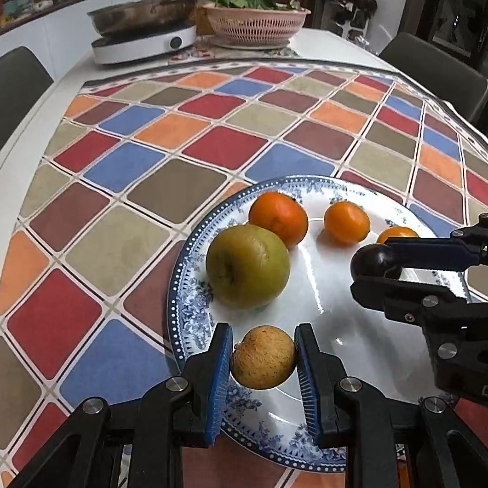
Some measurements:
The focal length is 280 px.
Leave the rightmost of the two items and take the other. Which one gets taken, the green apple or the dark purple round fruit at x=371, y=261? Answer: the green apple
Suppose the dark purple round fruit at x=371, y=261 leans over sideways onto the small rough yellow fruit at x=264, y=357. Which side of the dark purple round fruit at x=371, y=261 should be propped, left or right, camera's view? Answer: left
To touch the green apple, would the camera have to travel farther than the small rough yellow fruit at x=264, y=357 is from it? Answer: yes
Rebuilding this photo as paper cutout layers, should the small rough yellow fruit at x=264, y=357 be placed behind the green apple? Answer: no
